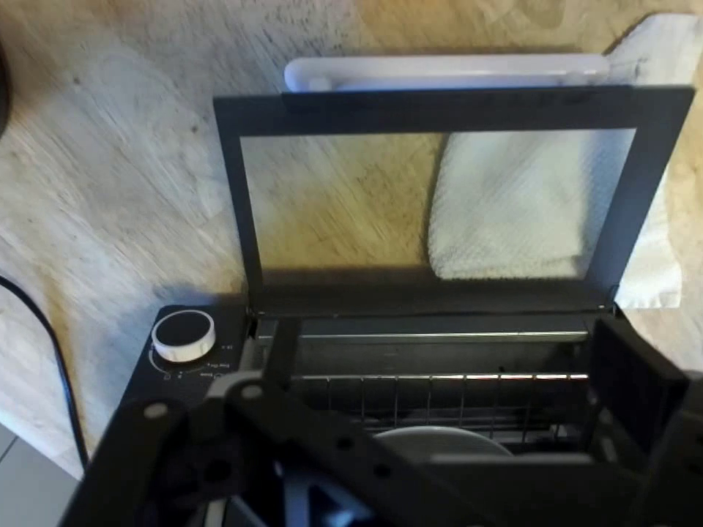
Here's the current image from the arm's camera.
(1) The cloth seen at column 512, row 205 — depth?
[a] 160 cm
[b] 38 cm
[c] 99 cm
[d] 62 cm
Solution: b
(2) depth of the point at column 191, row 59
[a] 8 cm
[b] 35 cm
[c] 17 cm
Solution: b
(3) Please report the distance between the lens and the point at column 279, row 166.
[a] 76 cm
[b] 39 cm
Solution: b
